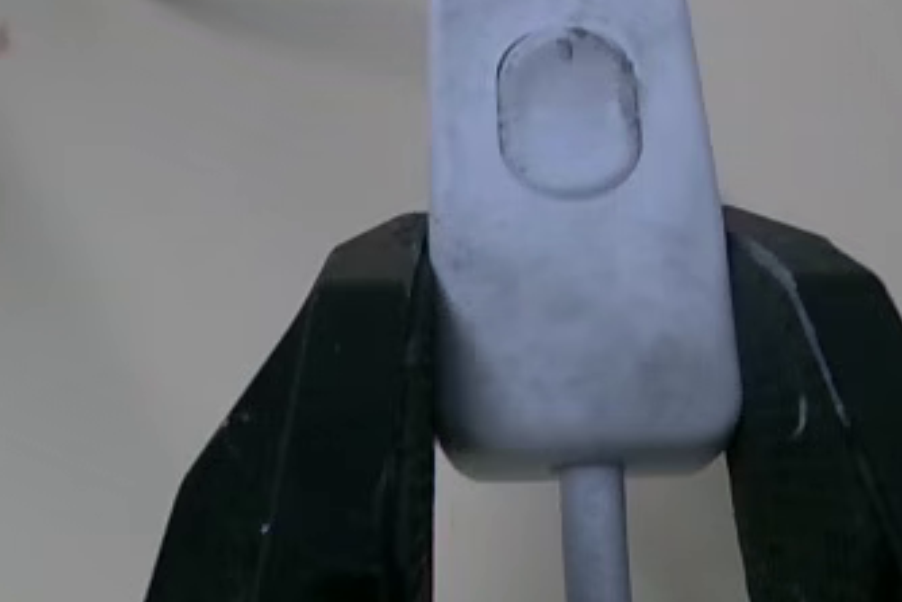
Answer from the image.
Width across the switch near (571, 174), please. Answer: 12 mm
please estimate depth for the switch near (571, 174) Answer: 86 mm
